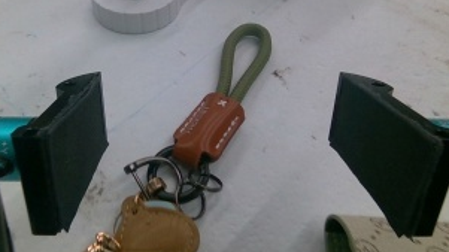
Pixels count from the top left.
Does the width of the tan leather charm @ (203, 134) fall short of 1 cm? No.
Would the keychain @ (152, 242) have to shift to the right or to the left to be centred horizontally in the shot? Right.
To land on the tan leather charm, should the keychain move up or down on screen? Up.
